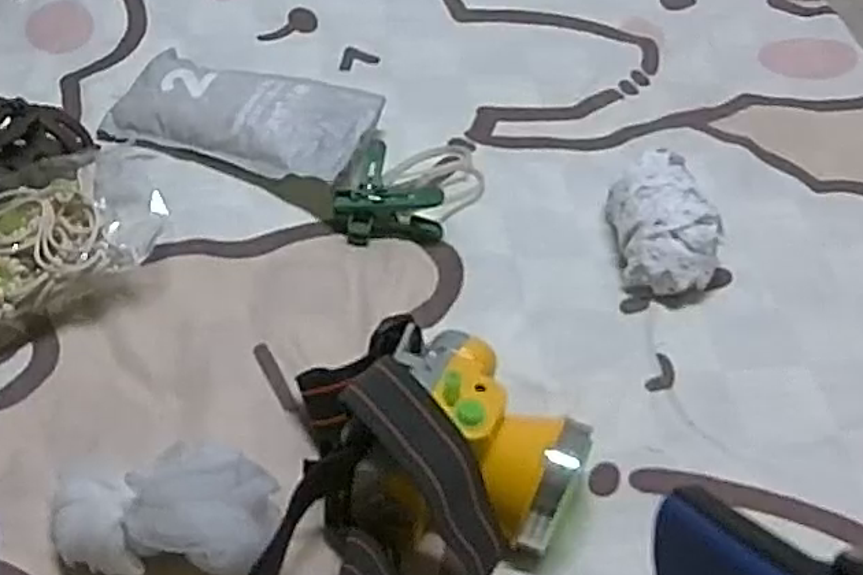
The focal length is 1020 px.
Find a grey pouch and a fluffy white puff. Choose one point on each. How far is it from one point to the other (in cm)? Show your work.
Grey pouch: at (269, 126), depth: about 50.1 cm
Fluffy white puff: at (665, 225), depth: about 43.2 cm
Gap in the image plane: about 18.4 cm
Depth gap = 50.1 - 43.2 = 6.9 cm
Straight-line distance = sqrt(gap in the image plane^2 + depth gap^2) = sqrt(18.4^2 + 6.9^2) = 19.7 cm
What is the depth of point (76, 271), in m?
0.414
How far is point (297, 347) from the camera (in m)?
0.418
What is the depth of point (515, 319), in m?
0.430
